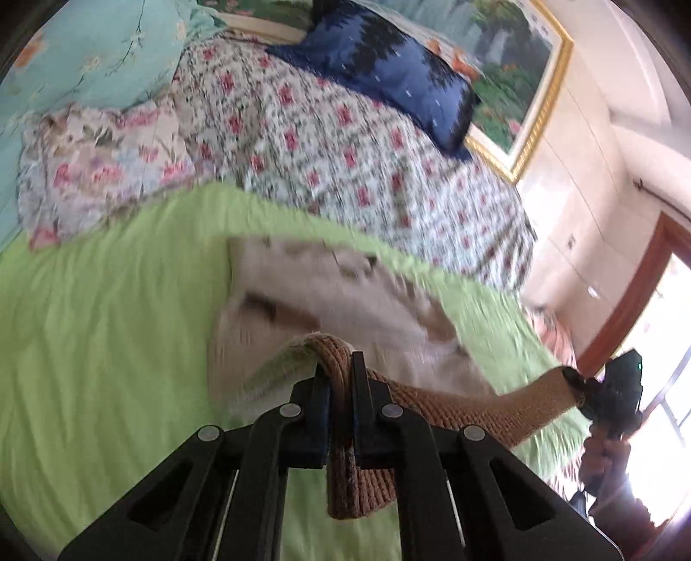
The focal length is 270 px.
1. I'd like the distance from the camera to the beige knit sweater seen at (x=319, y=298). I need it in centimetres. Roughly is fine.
42 cm.
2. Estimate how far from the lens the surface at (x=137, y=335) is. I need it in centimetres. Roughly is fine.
23 cm.
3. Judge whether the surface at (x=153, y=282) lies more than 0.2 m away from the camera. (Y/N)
Y.
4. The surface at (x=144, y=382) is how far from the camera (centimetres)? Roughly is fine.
19 cm.
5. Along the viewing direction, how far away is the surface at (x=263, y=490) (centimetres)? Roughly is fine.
5 cm.
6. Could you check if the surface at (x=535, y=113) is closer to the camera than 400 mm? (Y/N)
N.
